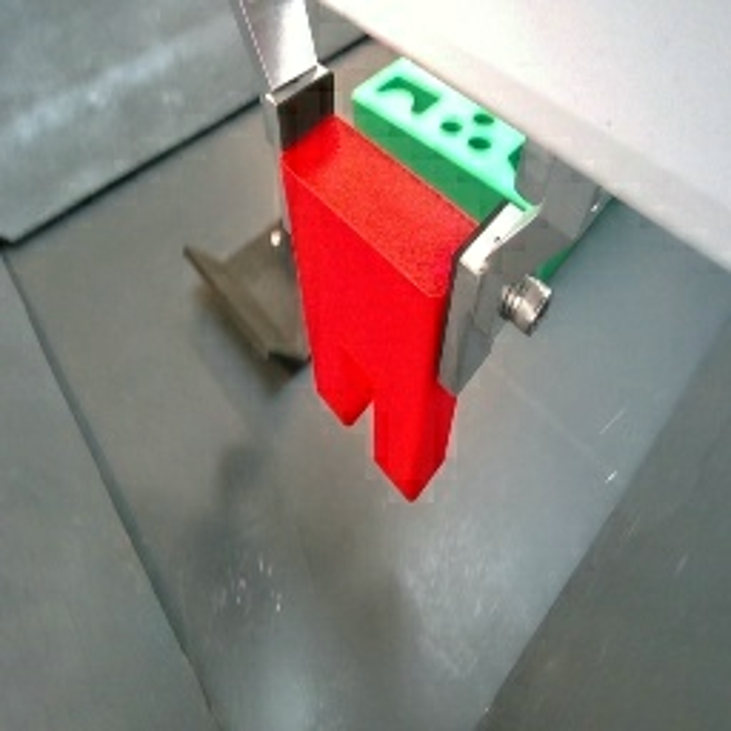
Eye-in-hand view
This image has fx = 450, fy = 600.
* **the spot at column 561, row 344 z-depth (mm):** 343
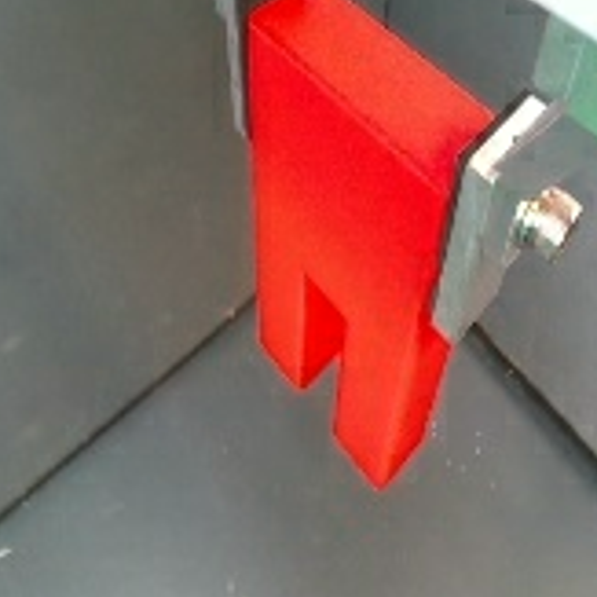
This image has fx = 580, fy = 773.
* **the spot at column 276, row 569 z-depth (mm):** 275
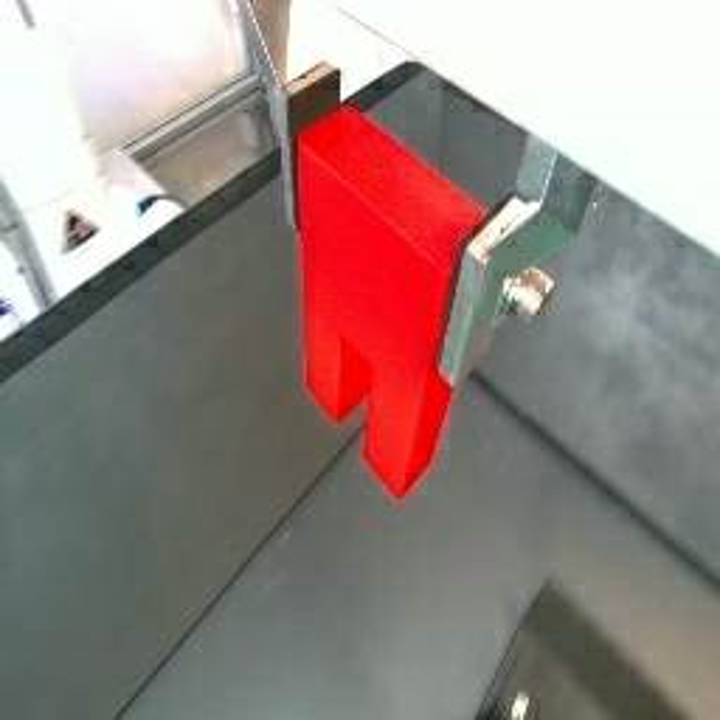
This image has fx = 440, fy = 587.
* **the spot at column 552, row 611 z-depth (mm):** 366
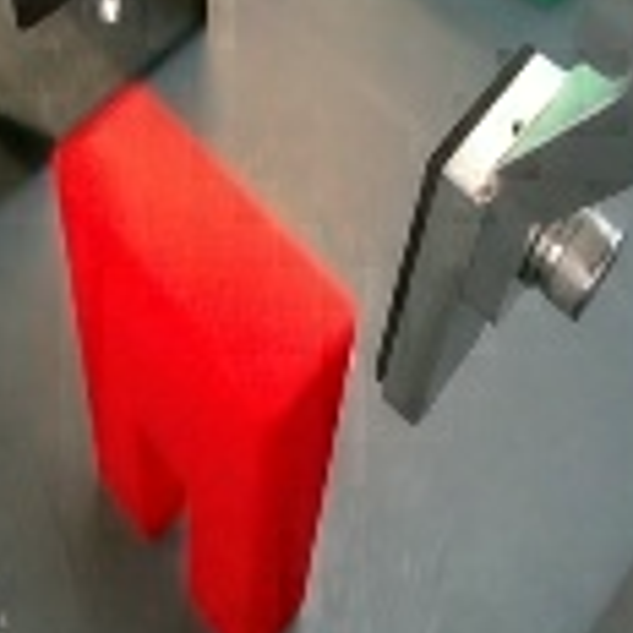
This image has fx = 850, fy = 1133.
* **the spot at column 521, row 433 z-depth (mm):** 270
